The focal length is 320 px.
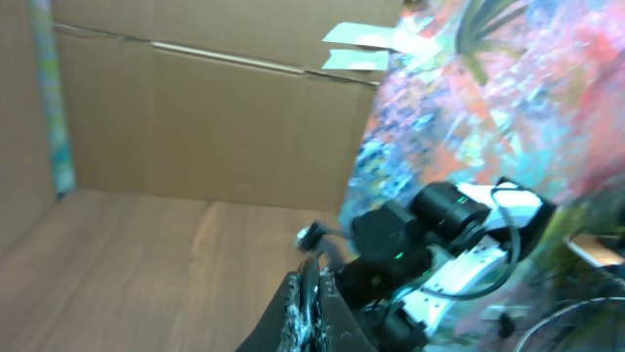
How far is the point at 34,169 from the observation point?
744mm

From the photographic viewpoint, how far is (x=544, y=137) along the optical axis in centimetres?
111.9

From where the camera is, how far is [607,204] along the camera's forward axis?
1341 millimetres

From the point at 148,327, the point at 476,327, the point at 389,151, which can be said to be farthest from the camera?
the point at 476,327

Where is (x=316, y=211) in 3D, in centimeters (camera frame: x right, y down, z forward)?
(1.1, 11.8, 107.5)

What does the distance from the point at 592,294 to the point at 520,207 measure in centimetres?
109.6

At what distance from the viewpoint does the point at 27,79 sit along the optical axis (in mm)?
686

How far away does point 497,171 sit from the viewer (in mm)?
1159

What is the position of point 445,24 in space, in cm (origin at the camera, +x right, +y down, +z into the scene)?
(37.0, -42.4, 88.2)

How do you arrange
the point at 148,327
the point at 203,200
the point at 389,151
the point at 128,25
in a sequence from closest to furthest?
the point at 148,327 < the point at 128,25 < the point at 203,200 < the point at 389,151

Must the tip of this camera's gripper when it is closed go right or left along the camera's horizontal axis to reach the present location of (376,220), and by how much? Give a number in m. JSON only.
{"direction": "right", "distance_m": 0.069}

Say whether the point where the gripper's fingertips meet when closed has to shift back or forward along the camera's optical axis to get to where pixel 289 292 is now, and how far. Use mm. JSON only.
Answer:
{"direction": "back", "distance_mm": 17}

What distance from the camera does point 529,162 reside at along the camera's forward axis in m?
1.163

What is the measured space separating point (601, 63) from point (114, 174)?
1.545 metres

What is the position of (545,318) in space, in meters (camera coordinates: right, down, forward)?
(0.937, 0.572, 1.269)

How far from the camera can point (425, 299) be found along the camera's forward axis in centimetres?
52.9

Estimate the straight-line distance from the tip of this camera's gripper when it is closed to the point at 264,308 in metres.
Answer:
0.656

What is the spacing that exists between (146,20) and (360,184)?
77.4cm

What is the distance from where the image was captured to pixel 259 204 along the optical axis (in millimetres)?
1032

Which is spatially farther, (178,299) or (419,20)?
(419,20)

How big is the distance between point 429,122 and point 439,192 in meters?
0.691

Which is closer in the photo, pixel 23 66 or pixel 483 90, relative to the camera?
pixel 23 66

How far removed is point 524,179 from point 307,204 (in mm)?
842

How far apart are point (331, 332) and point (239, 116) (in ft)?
2.860

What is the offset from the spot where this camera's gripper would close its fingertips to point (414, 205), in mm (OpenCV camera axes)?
(129, 3, 307)

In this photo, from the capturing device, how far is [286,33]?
31.61 inches

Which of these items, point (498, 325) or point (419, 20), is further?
point (498, 325)
